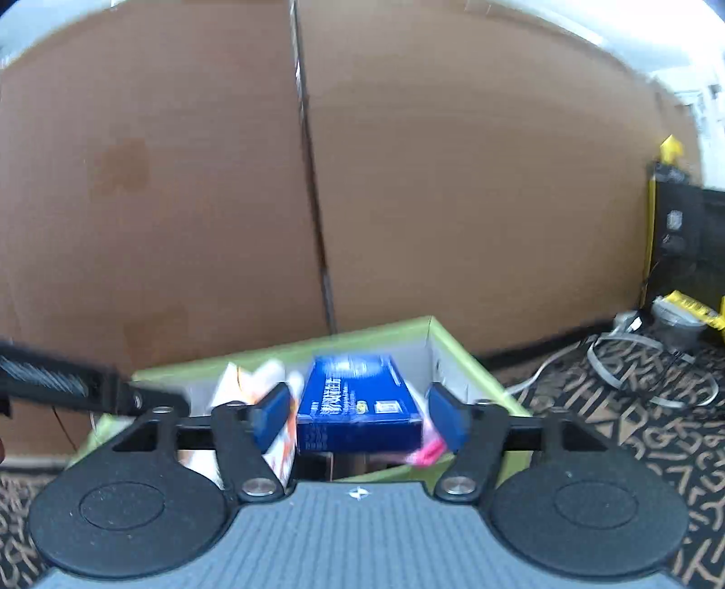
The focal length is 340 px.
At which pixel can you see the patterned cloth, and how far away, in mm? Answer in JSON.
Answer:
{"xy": [635, 408], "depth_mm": 245}

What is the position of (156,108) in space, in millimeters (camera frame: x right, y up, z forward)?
(-164, 161, 200)

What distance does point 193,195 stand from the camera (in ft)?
0.759

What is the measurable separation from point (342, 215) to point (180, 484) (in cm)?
23.9

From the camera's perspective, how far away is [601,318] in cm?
37.5

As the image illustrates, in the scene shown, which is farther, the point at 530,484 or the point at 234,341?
the point at 234,341

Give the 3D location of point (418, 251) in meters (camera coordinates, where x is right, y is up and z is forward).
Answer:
(0.051, 0.049, 0.287)

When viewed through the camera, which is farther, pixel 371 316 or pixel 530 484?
pixel 371 316

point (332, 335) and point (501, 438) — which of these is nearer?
point (501, 438)

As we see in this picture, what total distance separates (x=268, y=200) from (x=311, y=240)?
0.048 metres

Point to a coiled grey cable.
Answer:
(648, 358)

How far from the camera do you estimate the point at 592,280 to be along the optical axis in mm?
350

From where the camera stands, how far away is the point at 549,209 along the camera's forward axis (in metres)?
0.306

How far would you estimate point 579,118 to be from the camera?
0.285m

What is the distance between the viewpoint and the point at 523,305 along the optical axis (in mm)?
331

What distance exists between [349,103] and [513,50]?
0.658 feet

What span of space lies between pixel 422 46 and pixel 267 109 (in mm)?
153

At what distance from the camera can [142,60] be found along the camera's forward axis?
7.11 inches

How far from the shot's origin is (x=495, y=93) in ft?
0.851

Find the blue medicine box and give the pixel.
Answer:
[358, 401]
